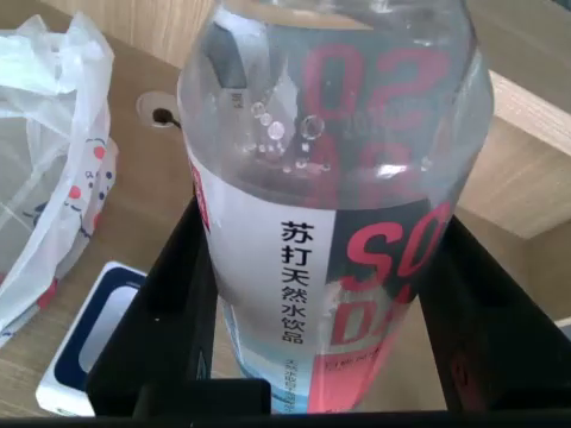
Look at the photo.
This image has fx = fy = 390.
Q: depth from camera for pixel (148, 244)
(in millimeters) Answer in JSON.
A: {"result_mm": 353}
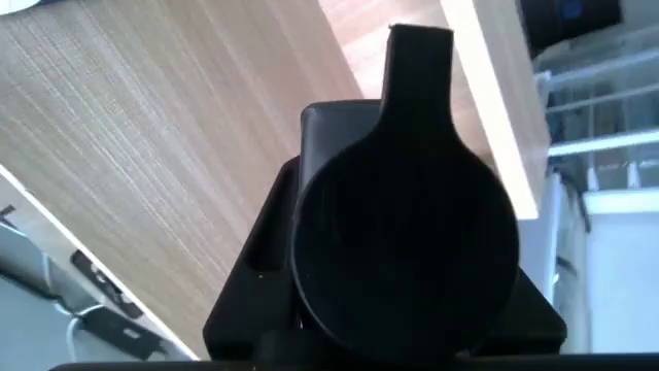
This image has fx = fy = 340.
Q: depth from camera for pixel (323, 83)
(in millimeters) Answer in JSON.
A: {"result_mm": 471}
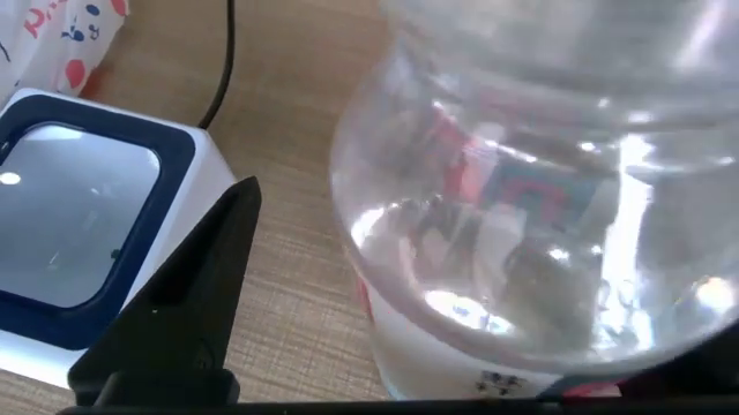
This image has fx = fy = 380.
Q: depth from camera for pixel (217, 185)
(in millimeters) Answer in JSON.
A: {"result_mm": 160}
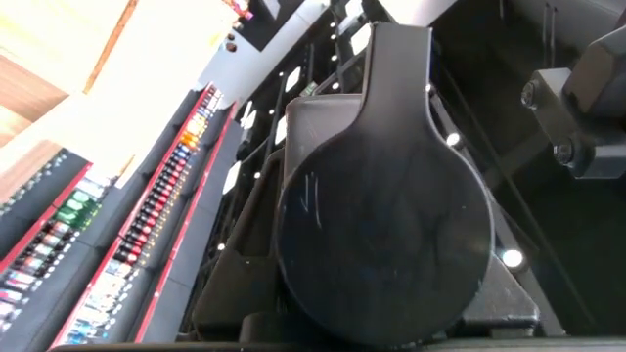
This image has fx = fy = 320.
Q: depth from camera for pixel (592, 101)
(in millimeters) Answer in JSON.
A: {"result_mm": 206}
